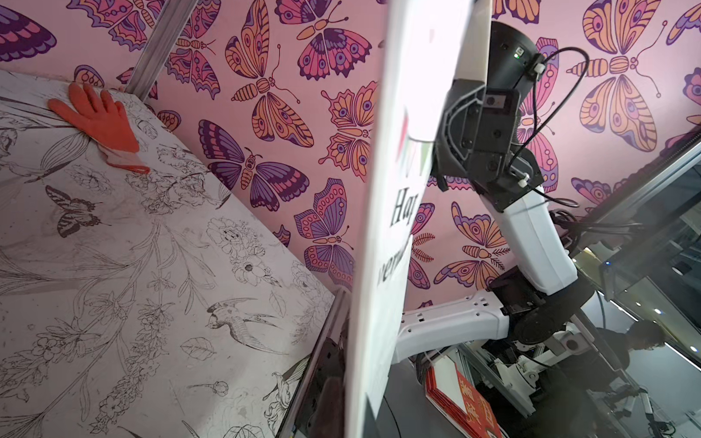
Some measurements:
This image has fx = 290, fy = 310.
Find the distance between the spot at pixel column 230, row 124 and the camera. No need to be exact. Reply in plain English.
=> Relative to the camera, the spot at pixel column 230, row 124 sits at a depth of 0.74 m.
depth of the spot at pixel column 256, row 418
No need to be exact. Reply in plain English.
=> The range from the camera to the spot at pixel column 256, row 418 is 0.38 m.
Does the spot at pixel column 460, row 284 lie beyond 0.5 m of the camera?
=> yes
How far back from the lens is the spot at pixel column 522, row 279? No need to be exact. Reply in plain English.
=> Measured from the camera, the spot at pixel column 522, row 279 is 0.47 m away.
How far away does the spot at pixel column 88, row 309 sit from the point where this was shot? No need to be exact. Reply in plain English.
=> Seen from the camera, the spot at pixel column 88, row 309 lies at a depth of 0.33 m.
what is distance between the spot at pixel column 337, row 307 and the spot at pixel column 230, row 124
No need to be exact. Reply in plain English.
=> Measured point to point, the spot at pixel column 337, row 307 and the spot at pixel column 230, row 124 are 0.50 m apart.
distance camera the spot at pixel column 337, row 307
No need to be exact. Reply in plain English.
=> The spot at pixel column 337, row 307 has a depth from the camera of 0.69 m.
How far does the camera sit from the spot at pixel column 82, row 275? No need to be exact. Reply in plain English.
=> The estimated depth of the spot at pixel column 82, row 275 from the camera is 0.36 m.
